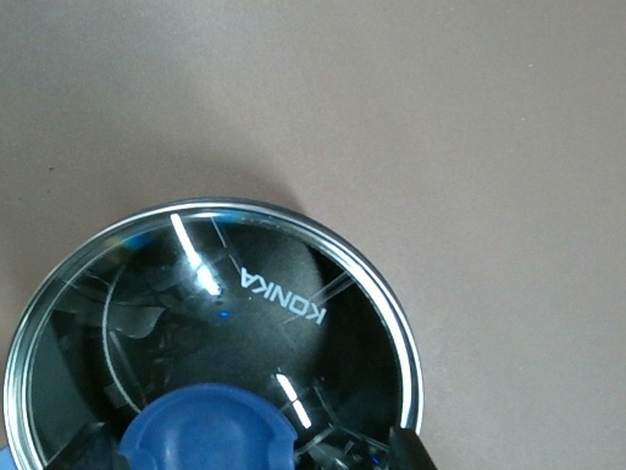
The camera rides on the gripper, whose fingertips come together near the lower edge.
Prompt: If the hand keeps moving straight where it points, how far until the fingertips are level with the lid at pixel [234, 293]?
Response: 0.067 meters

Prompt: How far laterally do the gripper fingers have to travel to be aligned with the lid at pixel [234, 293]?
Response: left: 0.012 meters

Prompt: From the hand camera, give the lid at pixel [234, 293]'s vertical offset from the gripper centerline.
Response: up: 0.048 meters

